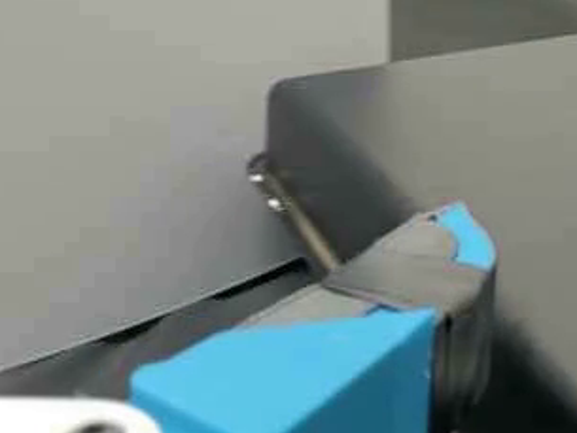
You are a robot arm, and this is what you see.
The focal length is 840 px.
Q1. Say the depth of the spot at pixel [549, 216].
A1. Maybe 26.3cm.

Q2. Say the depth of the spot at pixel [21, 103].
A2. Maybe 36.3cm.

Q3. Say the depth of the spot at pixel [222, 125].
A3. Maybe 41.3cm.

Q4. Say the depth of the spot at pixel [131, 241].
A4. Maybe 41.8cm.

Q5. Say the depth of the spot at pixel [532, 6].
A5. Maybe 100.5cm.

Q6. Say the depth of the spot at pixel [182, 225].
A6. Maybe 42.8cm.

